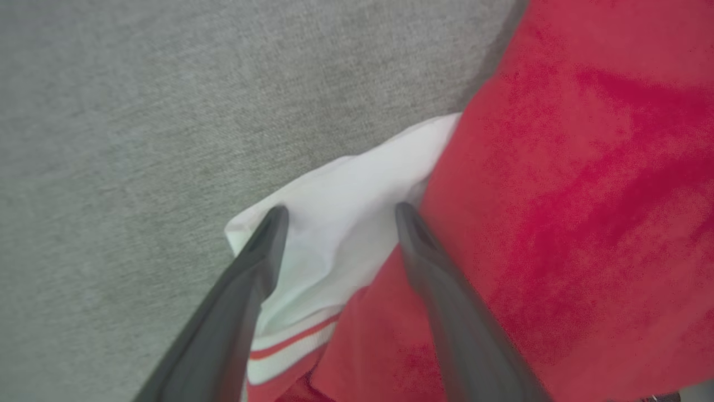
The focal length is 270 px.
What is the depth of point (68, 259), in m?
0.104
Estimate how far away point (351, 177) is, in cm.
10.3
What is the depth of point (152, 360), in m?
0.112
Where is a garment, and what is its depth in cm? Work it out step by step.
Position in the image: (341, 200)
Edge pixels: (268, 196), (376, 271)
Span in the image = √((376 - 268)² + (271 - 196)²) = 131 px
Real span ≈ 5.1 cm
Distance = focal length · real span / span in the image = 270 · 5.1 / 131 = 10.5 cm
